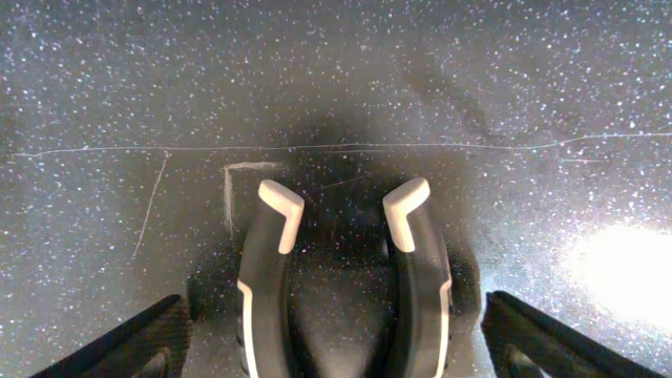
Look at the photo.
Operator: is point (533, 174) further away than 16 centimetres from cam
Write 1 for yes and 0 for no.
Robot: 0
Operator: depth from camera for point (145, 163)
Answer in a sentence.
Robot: It's roughly 9.4 centimetres from the lens.
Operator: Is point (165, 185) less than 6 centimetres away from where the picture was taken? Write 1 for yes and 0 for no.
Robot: 0
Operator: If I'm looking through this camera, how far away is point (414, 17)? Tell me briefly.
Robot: Around 9.5 centimetres.
